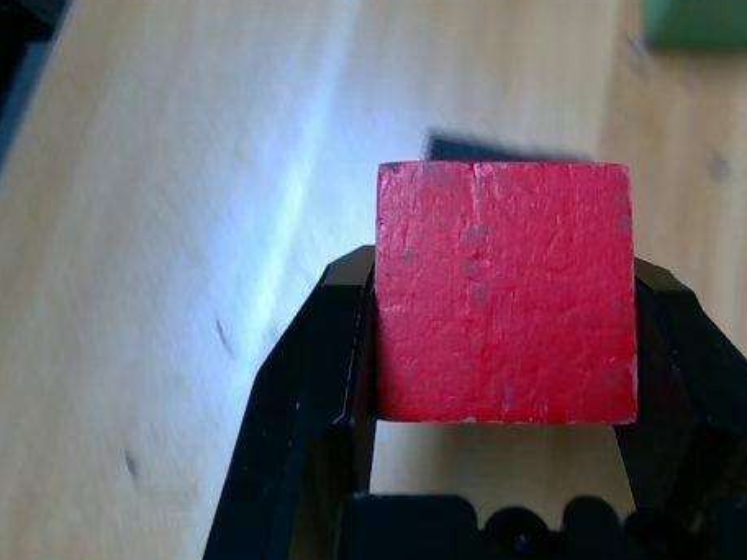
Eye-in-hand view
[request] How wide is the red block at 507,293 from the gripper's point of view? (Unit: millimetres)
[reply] 42 mm
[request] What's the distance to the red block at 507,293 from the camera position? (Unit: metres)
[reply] 0.104 m
